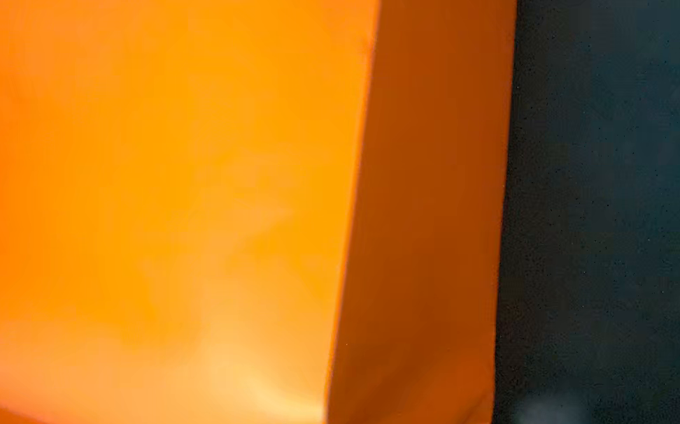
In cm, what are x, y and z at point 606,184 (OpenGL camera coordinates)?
(6.2, 0.6, -10.0)

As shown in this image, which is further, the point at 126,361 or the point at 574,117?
the point at 574,117

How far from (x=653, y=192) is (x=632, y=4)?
0.04 metres

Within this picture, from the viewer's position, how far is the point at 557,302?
104 millimetres

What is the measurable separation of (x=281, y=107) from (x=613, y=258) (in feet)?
0.27

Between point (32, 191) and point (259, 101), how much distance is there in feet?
0.13

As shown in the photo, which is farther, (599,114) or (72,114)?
(599,114)

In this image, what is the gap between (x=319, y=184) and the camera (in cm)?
5.6

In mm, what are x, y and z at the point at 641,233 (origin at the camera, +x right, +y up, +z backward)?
(68, -4, -95)

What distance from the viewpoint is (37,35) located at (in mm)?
81

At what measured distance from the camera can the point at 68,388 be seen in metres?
0.07

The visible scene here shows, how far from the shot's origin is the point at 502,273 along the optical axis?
0.11 m

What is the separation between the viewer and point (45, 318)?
7.7 cm

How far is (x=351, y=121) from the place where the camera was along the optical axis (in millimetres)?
55

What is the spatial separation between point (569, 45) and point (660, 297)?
6.0 cm

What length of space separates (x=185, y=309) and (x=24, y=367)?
0.104ft

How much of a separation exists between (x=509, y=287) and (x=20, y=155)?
0.10 meters

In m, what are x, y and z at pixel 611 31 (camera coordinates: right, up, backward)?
(0.064, 0.040, -0.103)

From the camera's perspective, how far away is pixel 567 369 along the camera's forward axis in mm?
101

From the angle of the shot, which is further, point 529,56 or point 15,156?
point 529,56

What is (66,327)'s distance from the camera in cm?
7.4
